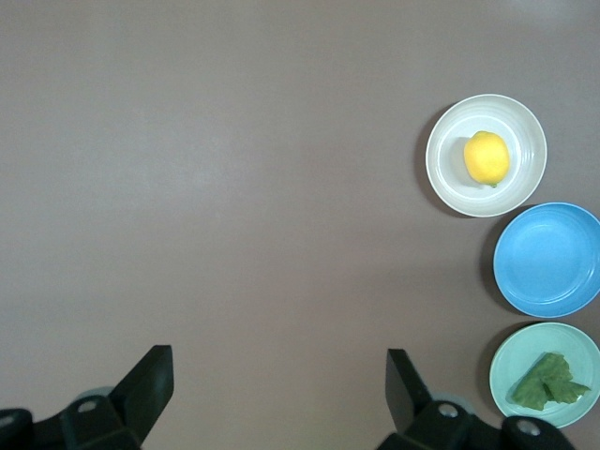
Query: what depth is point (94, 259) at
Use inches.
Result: 25.0 in from the camera.
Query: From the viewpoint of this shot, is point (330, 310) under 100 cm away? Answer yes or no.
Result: Yes
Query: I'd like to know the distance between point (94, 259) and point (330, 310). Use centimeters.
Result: The distance is about 42.5 cm.
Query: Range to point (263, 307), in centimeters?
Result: It's roughly 64.1 cm from the lens.
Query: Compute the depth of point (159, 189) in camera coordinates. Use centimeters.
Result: Its depth is about 62.0 cm.
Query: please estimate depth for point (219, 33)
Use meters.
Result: 0.592 m.
